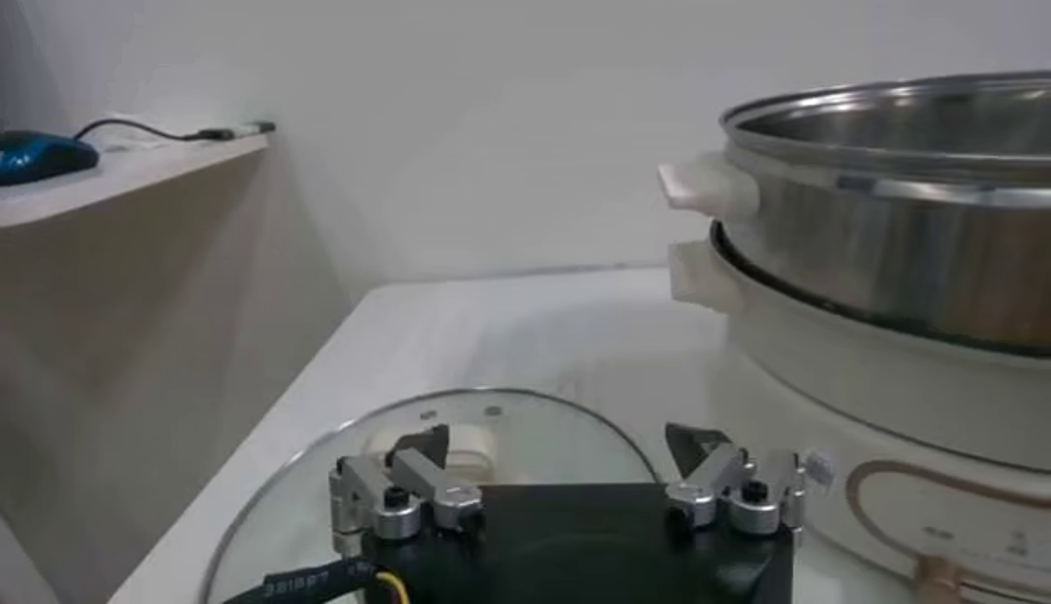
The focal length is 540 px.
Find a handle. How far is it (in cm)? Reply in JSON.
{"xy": [706, 187], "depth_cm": 28.2}
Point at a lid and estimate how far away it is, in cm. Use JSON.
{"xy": [527, 437], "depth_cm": 40.9}
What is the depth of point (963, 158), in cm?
18.6
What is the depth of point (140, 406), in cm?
85.9
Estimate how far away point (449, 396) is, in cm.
46.7
